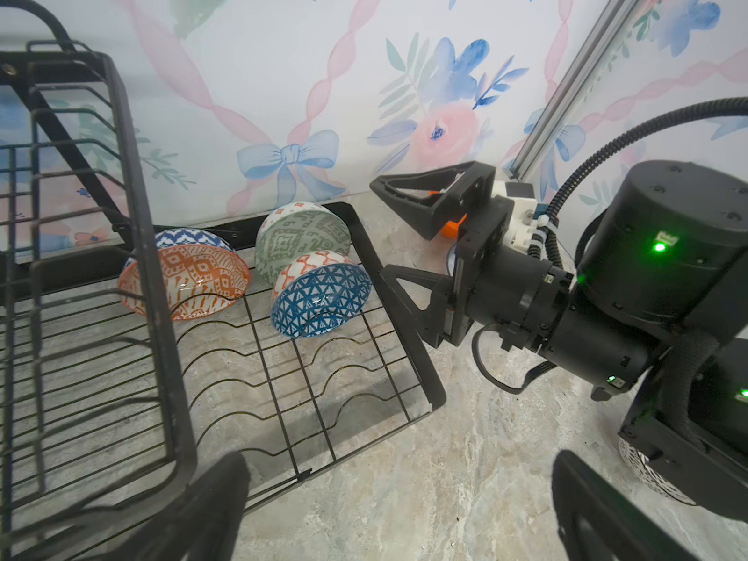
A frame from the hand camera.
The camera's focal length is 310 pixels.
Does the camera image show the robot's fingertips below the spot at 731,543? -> No.
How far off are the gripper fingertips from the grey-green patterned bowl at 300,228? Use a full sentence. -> From the end effector fingertips to the grey-green patterned bowl at 300,228 it is 373 millimeters.
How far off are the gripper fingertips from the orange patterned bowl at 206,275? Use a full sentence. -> From the end effector fingertips to the orange patterned bowl at 206,275 it is 379 millimeters.
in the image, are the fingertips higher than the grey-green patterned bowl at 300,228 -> No.
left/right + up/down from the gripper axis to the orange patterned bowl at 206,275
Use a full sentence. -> The in-plane displacement from the gripper axis to the orange patterned bowl at 206,275 amounts to 232 millimeters left and 71 millimeters down.
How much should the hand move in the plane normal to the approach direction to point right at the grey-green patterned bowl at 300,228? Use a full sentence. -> The in-plane displacement from the gripper axis to the grey-green patterned bowl at 300,228 amounts to 129 millimeters left and 33 millimeters down.
